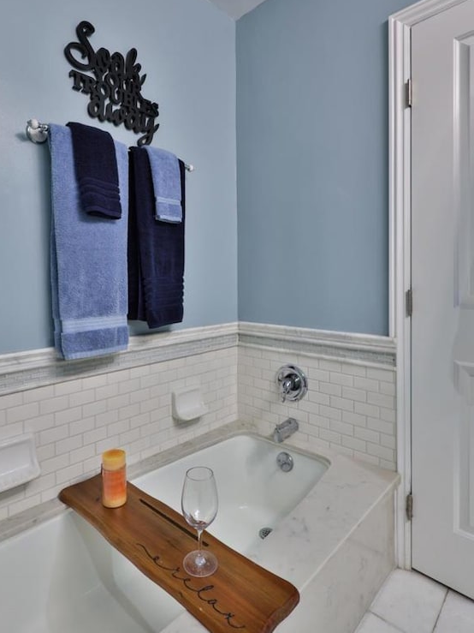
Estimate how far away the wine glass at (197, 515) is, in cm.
96.4
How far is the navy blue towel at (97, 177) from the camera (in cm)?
129.4
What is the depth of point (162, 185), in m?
1.510
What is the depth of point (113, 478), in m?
1.251
